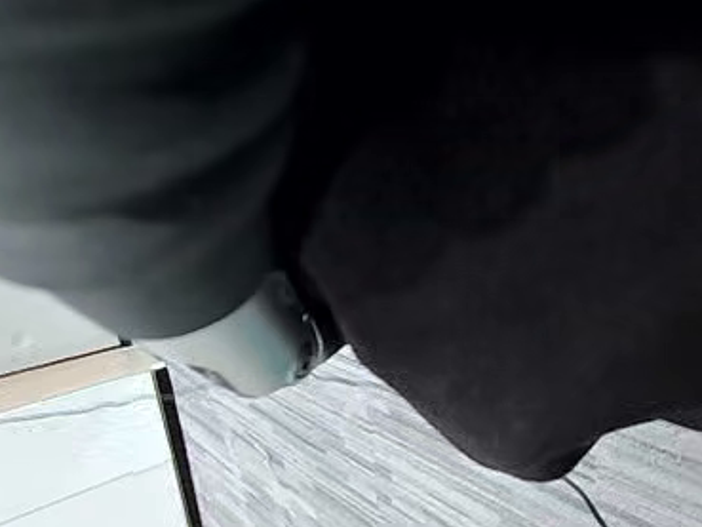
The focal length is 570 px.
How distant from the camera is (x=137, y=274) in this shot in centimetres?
10.0

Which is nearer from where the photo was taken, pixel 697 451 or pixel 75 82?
pixel 75 82

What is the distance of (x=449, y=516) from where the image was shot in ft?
3.618

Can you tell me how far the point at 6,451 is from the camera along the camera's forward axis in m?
2.107

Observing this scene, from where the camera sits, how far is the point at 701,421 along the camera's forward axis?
12.2 centimetres

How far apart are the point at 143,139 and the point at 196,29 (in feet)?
0.056

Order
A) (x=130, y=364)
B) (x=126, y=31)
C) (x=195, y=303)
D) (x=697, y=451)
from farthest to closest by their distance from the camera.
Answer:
1. (x=130, y=364)
2. (x=697, y=451)
3. (x=195, y=303)
4. (x=126, y=31)

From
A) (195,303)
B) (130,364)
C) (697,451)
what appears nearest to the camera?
(195,303)

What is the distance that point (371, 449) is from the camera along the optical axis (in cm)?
131.8

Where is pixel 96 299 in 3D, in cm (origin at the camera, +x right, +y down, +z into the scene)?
(-4.3, 0.7, 10.5)

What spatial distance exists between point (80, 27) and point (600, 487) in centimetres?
93.9

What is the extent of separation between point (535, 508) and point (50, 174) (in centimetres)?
101.3

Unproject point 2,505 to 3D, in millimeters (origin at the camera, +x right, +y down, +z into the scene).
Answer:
(-1208, 849, 2083)

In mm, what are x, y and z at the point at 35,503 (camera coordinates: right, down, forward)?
(-1133, 871, 2143)

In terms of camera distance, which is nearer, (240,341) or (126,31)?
(126,31)

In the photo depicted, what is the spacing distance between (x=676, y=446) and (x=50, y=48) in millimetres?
856

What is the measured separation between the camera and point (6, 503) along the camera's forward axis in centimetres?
209.2

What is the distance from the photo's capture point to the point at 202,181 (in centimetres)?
8.9

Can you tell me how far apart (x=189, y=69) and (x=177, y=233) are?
0.092 ft

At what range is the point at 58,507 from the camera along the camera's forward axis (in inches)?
86.27

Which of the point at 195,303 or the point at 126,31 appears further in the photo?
the point at 195,303

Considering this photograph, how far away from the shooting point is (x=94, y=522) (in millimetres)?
2261
